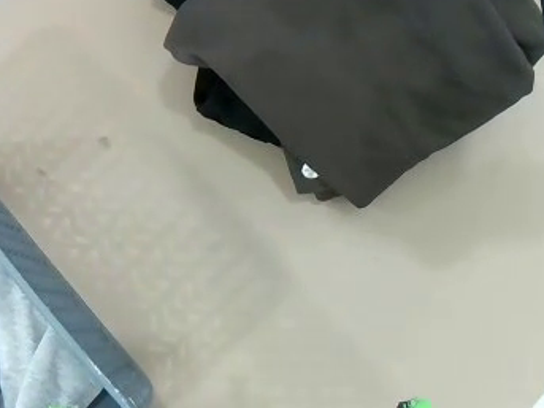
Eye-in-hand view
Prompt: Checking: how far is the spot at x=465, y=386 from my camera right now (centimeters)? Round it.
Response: 44 cm

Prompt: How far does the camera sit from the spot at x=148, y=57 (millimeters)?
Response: 471 mm

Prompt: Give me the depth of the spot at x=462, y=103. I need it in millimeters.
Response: 385 mm

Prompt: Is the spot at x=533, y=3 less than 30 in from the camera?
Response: yep

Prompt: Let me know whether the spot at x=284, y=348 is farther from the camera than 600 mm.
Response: nope

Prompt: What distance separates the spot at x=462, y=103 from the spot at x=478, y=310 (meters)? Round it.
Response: 0.17 m

